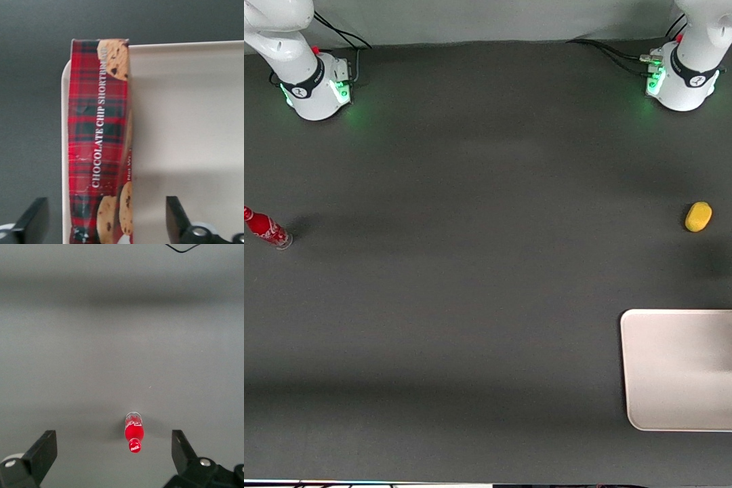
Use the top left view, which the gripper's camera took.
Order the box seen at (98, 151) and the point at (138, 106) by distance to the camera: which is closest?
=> The box seen at (98, 151) is the nearer one.
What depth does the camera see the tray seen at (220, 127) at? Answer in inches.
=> 9.2 inches or so.
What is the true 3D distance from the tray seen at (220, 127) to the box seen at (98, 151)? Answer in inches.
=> approx 5.4 inches
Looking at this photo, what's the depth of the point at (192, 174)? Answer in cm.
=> Depth: 22.6 centimeters.
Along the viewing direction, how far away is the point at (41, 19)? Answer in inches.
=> It's about 10.4 inches away.
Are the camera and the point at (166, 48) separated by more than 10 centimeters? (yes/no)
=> yes
